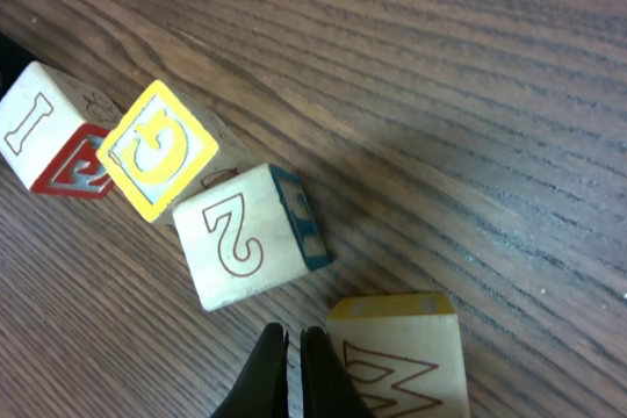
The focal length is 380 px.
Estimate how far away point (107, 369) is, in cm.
13.9
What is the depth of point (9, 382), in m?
0.151
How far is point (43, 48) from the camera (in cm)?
15.6
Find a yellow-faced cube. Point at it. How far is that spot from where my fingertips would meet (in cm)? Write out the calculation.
Where the fingertips would meet: at (303, 345), depth ≈ 9.5 cm
Yellow-faced cube: at (166, 155), depth ≈ 10.2 cm
Forward = object depth − fingertip depth = 10.2 − 9.5 = 0.7 cm
Right of the fingertips ≈ -3.7 cm
Down from the fingertips ≈ -4.9 cm
Distance = √(forward² + right² + down²) = √(0.7² + (-3.7)² + (-4.9)²) = 6.2 cm
